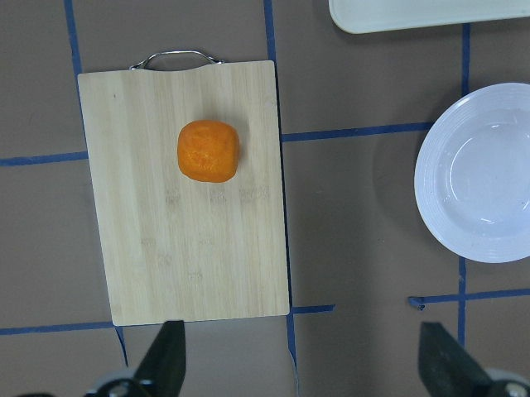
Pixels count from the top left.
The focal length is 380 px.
> Where should a robot be, right or left of the white round plate at x=472, y=177, to pull it away from the side edge of the picture it's nearest?
A. left B. right
A
> Bucketing x into two bins where bin 0 is the left half, which does the white round plate at x=472, y=177 fall in, column 0 or column 1?
A. column 0 B. column 1
B
